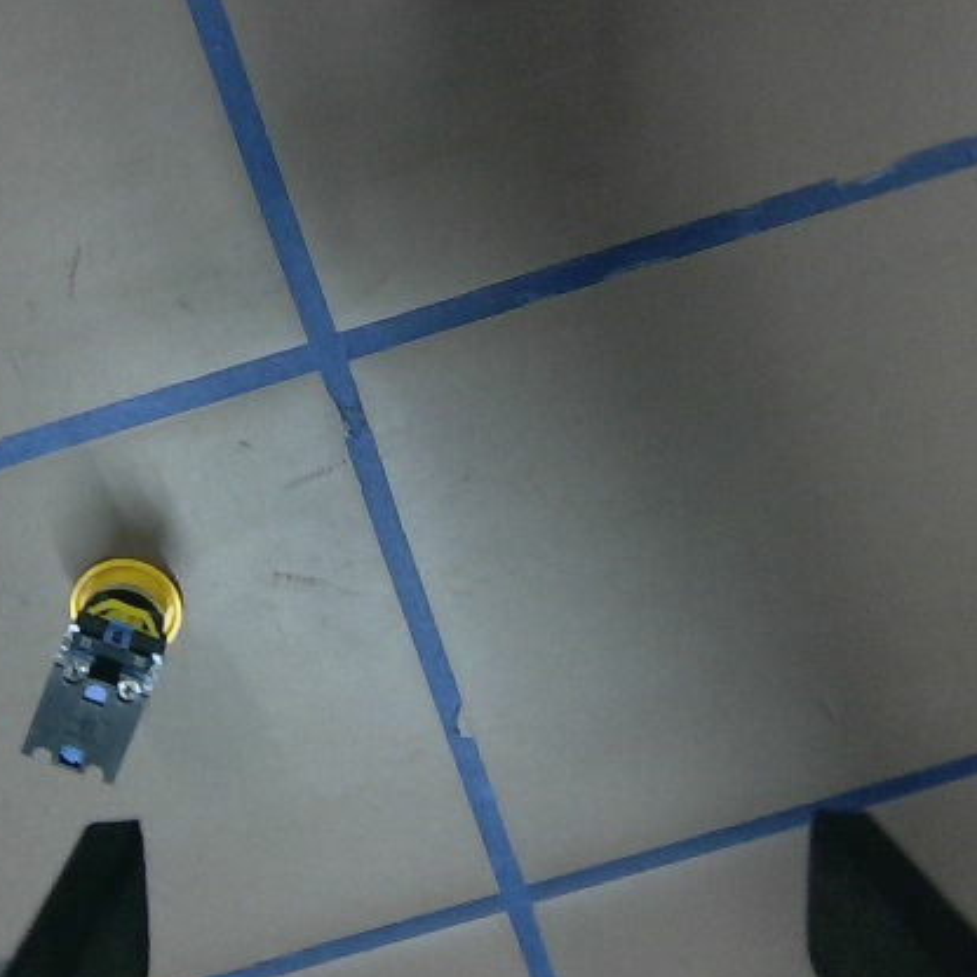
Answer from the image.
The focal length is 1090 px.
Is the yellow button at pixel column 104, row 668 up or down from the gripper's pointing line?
down
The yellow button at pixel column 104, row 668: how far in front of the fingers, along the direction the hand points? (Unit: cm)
18.0 centimetres
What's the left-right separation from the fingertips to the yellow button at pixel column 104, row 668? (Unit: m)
0.102 metres left
